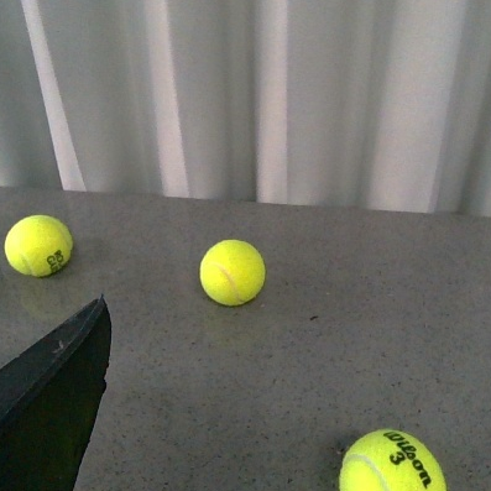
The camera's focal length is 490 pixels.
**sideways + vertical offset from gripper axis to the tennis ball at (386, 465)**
right by 6.5 centimetres / down by 22.0 centimetres

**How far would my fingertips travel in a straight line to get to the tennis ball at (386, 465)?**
25.2 centimetres

